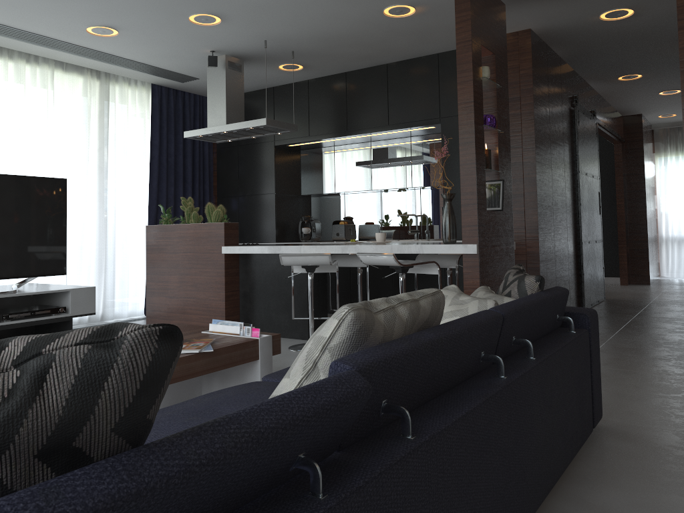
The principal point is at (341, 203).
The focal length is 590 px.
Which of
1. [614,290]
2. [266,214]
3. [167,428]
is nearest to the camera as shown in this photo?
[167,428]

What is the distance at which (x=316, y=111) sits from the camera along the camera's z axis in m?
6.42

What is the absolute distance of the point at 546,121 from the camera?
17.4 ft

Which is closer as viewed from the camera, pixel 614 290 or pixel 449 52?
pixel 449 52

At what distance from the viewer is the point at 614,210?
8998 mm

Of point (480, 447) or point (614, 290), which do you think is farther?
point (614, 290)

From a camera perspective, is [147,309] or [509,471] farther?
[147,309]

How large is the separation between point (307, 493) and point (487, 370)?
92cm

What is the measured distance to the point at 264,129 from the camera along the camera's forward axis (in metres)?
5.36

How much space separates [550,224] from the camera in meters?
5.25

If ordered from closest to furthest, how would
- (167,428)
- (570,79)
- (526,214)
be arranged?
(167,428)
(526,214)
(570,79)

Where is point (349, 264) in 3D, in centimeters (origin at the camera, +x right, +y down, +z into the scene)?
(6, 49, 479)

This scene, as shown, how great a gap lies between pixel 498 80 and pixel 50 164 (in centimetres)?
417

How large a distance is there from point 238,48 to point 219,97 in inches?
19.6

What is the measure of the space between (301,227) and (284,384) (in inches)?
216

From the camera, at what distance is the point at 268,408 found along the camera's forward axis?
0.83 m

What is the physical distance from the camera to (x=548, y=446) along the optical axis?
1816mm

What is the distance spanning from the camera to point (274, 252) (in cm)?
466

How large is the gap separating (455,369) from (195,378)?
1939 mm

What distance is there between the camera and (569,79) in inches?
241

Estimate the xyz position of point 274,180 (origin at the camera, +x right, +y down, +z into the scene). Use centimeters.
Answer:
(-76, -27, 671)

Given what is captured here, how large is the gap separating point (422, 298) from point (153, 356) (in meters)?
0.90

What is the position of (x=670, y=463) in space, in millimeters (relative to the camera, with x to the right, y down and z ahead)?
(1171, 925, 2105)
